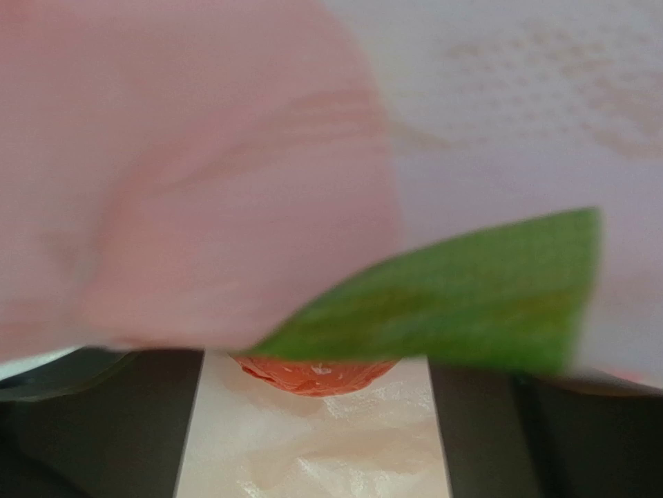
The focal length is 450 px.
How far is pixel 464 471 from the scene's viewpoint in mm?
107

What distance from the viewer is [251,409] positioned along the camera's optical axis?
197 millimetres

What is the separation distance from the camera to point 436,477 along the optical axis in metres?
0.204

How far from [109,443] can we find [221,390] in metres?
0.119

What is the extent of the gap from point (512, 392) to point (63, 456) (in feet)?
0.244

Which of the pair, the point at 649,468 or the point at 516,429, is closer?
the point at 649,468

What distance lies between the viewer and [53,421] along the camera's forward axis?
62mm

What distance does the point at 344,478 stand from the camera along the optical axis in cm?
20.4

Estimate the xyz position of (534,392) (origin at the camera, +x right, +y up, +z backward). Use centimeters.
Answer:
(3.3, -2.3, -7.3)

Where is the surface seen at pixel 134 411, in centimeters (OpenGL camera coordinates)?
(-4.1, -3.4, -9.0)

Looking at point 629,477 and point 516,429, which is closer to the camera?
point 629,477

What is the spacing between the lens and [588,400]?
5.9 cm

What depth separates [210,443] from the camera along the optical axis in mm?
200

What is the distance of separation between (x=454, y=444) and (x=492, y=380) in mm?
31

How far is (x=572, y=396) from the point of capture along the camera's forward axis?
6.3 cm

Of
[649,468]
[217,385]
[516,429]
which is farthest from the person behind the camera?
[217,385]
